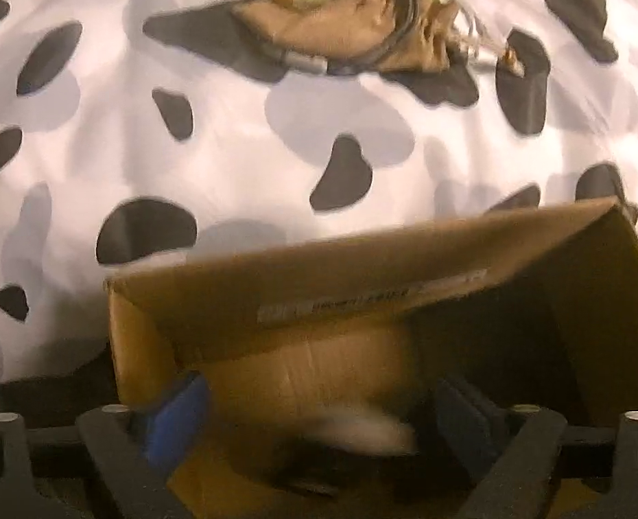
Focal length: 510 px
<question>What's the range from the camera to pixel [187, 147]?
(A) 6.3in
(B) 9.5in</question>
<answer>B</answer>
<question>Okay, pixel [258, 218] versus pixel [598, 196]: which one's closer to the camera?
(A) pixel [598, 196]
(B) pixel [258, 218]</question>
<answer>B</answer>
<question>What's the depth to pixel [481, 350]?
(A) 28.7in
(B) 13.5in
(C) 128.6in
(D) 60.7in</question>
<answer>B</answer>
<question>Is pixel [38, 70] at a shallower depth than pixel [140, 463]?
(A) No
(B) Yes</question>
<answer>A</answer>
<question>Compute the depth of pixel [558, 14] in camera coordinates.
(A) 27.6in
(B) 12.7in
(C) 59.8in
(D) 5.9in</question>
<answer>B</answer>
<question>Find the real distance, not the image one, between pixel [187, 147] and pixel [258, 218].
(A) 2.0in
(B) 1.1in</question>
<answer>A</answer>
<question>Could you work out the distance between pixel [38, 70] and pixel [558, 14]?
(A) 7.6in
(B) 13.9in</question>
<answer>B</answer>
